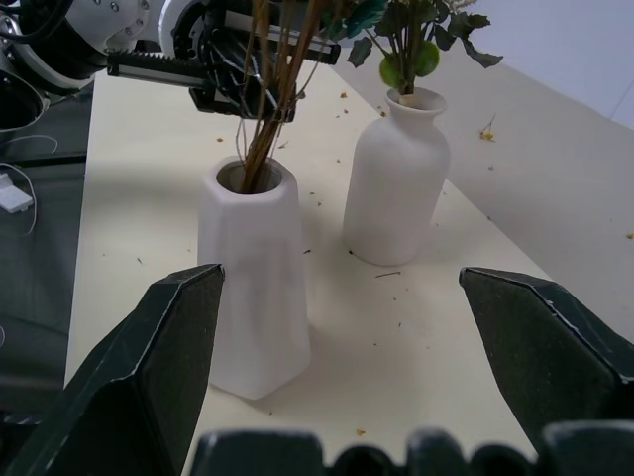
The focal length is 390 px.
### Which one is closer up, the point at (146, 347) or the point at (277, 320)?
point at (146, 347)

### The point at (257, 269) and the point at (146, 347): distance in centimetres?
12.2

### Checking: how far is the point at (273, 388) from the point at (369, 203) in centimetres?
15.2

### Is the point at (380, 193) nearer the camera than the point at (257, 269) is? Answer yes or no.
No.

